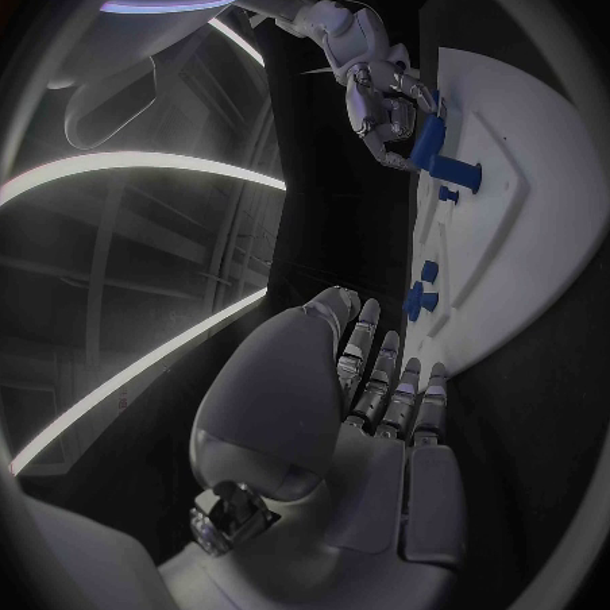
Would you say the spot at (433,193) or the spot at (444,292) is farther from the camera?
Answer: the spot at (433,193)
What is the Euclidean distance between the spot at (433,193) and the spot at (444,292) in cm?
Answer: roughly 13.5 centimeters
Estimate the distance between the camera and the spot at (427,375). Answer in cm.
Answer: roughly 16.4 centimeters
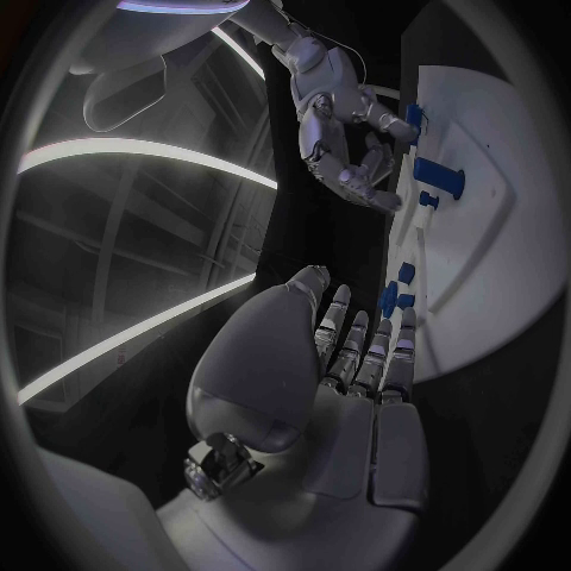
Would you say the spot at (408,212) or the spot at (420,297) is farther from the camera?
Answer: the spot at (408,212)
What is the Euclidean distance between the spot at (420,297) and the spot at (408,212) in cm?
Answer: roughly 14.1 centimeters
